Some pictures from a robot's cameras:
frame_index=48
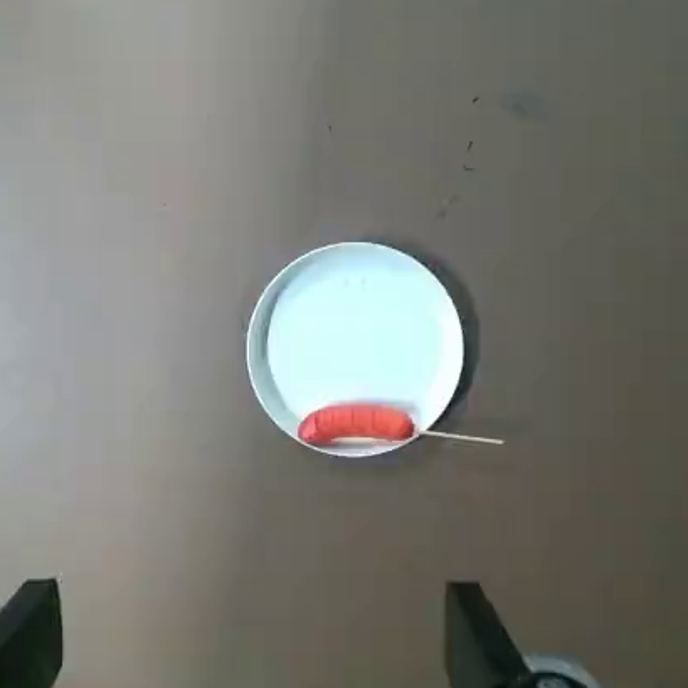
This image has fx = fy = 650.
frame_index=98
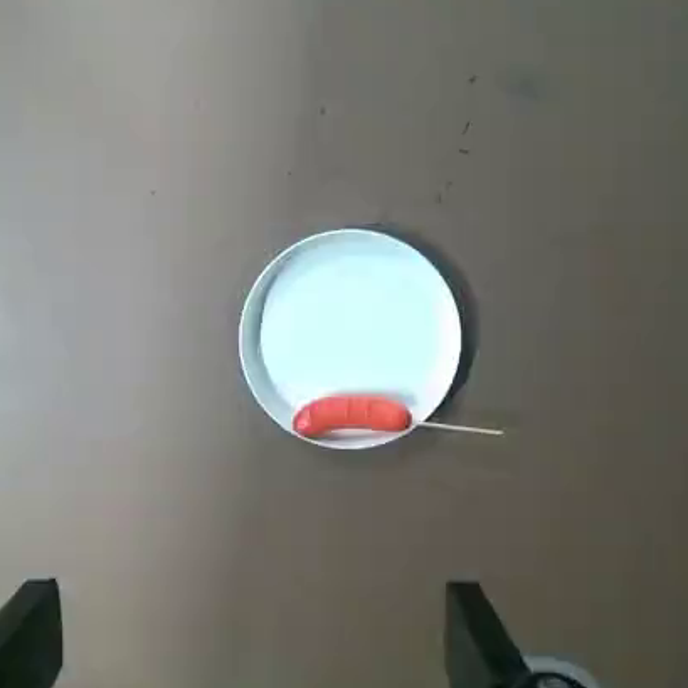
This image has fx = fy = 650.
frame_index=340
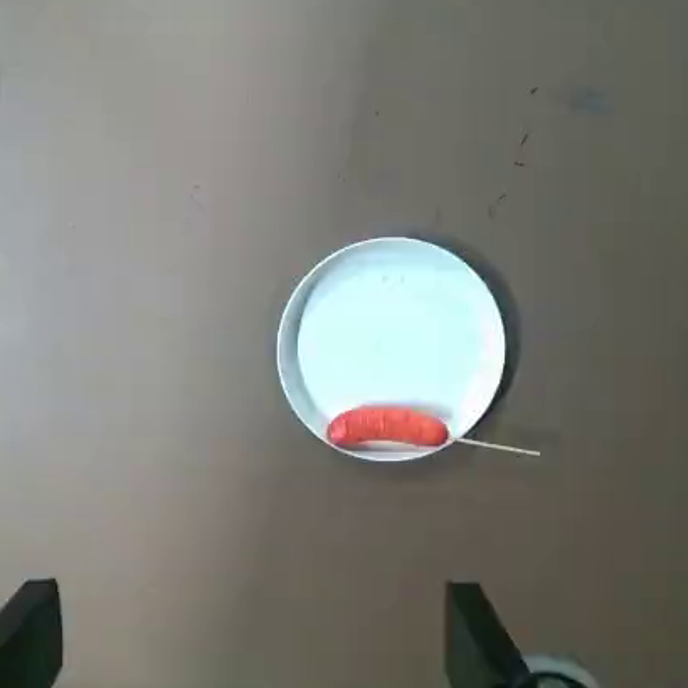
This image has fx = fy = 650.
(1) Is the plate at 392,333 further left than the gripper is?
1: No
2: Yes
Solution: 1
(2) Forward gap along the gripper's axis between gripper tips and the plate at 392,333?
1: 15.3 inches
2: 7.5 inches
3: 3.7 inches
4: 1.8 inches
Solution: 1
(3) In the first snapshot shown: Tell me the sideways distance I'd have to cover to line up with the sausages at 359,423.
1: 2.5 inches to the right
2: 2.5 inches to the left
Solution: 1
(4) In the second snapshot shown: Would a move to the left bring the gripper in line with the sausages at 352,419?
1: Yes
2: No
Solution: 2
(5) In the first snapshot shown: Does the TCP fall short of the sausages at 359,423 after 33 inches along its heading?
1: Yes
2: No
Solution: 2
